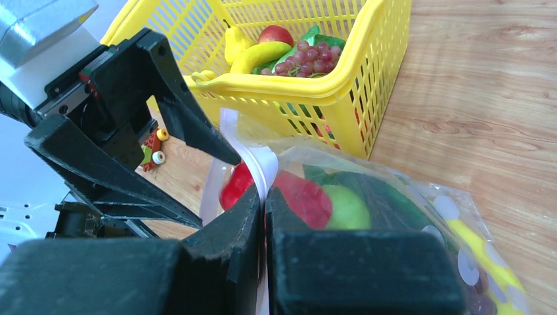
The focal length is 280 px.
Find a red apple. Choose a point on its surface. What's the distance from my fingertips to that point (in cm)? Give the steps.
Where the fingertips would meet: at (264, 190), depth ≈ 14.9 cm
Red apple: at (273, 34), depth ≈ 54.5 cm
Ahead = object depth - fingertip depth = 54.5 - 14.9 = 39.6 cm
Right of the fingertips ≈ 0.2 cm
Down from the fingertips ≈ -25.4 cm
Distance = sqrt(ahead^2 + right^2 + down^2) = sqrt(39.6^2 + 0.2^2 + (-25.4)^2) = 47.0 cm
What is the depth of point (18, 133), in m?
0.625
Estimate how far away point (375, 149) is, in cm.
42.7
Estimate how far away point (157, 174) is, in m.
0.621
